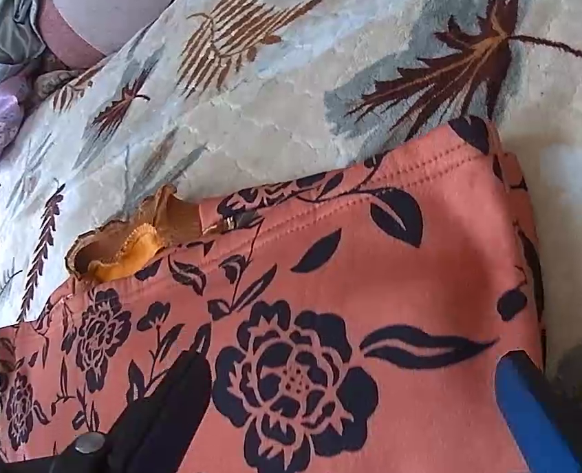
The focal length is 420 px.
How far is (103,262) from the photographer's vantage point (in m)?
0.311

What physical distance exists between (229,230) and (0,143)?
625 mm

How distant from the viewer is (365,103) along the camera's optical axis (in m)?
0.230

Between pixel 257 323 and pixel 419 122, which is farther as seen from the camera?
pixel 419 122

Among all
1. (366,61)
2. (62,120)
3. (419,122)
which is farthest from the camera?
(62,120)

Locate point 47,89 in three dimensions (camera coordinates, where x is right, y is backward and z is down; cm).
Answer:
(-42.1, -60.1, -24.3)

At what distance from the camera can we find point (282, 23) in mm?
303

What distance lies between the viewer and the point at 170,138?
1.105ft

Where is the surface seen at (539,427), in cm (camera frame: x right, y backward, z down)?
(5.3, -7.4, 4.2)

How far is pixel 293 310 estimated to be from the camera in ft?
0.557

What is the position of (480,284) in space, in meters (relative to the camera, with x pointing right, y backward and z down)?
(0.063, -0.131, 0.016)

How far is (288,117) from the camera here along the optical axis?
26.4 centimetres

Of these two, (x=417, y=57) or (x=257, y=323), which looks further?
(x=417, y=57)

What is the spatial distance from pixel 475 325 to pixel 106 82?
54.0 cm

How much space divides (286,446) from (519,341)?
0.096 metres

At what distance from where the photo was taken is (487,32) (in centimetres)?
18.8

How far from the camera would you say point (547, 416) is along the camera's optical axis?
0.235 ft

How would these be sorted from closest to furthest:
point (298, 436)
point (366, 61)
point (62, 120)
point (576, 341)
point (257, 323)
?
point (576, 341) → point (298, 436) → point (257, 323) → point (366, 61) → point (62, 120)

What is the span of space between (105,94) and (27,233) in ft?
0.674

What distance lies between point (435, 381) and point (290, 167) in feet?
0.516

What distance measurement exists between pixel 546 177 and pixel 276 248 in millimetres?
123

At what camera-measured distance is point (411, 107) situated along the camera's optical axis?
20.9cm

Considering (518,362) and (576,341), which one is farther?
(576,341)
